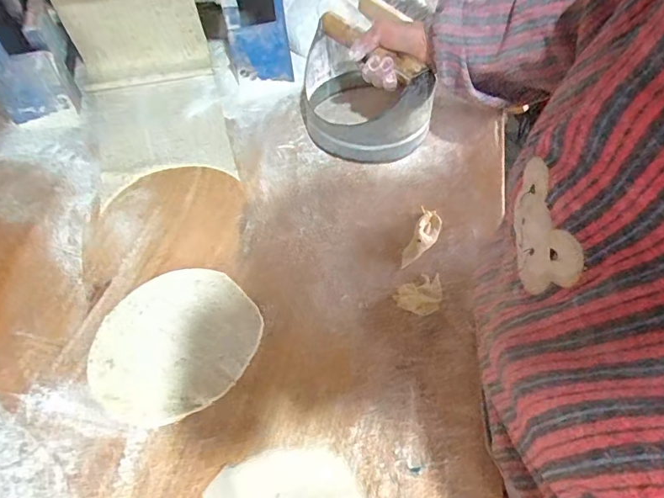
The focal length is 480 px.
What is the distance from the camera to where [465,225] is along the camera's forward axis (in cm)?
56.2

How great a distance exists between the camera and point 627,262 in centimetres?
19.8

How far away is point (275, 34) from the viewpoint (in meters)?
0.674

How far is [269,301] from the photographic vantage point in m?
0.512

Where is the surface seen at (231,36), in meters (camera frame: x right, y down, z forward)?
(-0.140, -0.299, 0.685)

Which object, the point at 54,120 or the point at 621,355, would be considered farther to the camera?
the point at 54,120

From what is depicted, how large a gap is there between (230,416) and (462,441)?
0.209 m

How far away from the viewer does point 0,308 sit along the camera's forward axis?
52.0cm

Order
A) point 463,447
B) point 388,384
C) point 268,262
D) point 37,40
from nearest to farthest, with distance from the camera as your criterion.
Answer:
point 463,447
point 388,384
point 268,262
point 37,40

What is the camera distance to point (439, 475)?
0.398m

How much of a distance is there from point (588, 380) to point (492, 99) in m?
0.410

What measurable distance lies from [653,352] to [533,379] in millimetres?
55

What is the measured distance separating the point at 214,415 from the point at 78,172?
39.2cm

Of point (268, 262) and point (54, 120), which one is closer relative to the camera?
point (268, 262)

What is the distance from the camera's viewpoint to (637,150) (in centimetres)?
17.4

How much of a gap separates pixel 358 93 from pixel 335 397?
1.602 feet

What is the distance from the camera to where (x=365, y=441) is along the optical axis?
1.380 ft

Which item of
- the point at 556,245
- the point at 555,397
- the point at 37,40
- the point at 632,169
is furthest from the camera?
the point at 37,40

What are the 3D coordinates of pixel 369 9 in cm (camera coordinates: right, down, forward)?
(6.2, -39.3, 78.2)

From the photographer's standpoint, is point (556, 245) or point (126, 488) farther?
point (126, 488)

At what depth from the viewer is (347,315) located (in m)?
0.498

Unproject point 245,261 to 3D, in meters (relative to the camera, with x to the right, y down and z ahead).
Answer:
(-0.097, 0.014, 0.549)

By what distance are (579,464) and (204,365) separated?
1.193 ft
